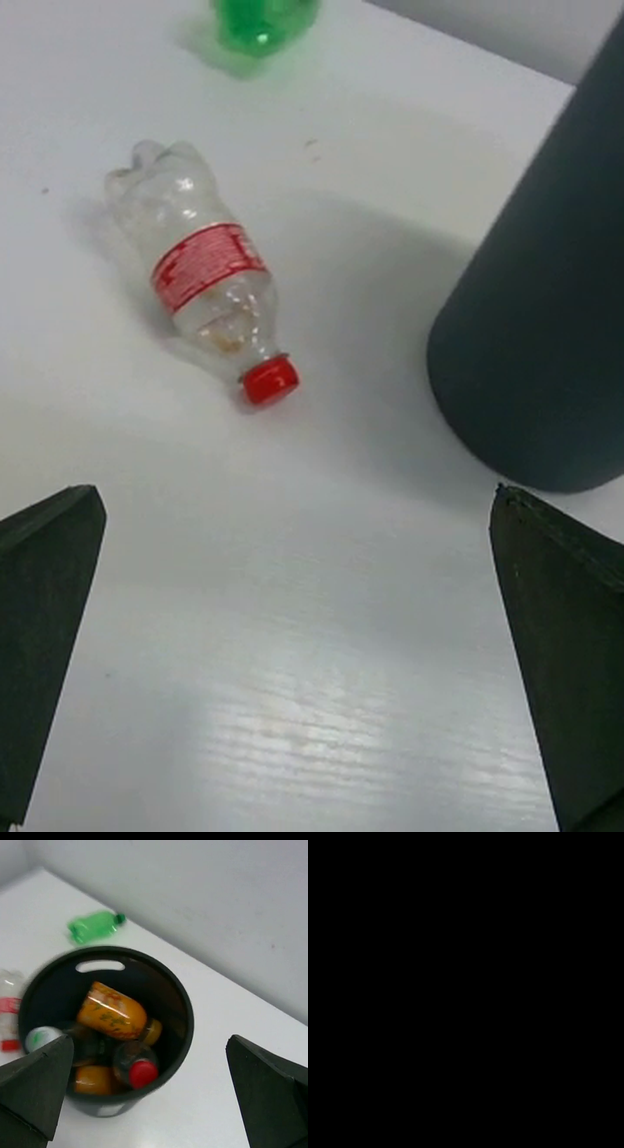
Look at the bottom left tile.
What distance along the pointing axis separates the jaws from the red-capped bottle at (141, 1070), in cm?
about 5.8 centimeters
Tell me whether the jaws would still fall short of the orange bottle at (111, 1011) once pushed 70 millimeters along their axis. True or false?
true
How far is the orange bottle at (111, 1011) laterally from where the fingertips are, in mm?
left by 54 millimeters
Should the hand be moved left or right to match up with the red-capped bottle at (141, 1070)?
left
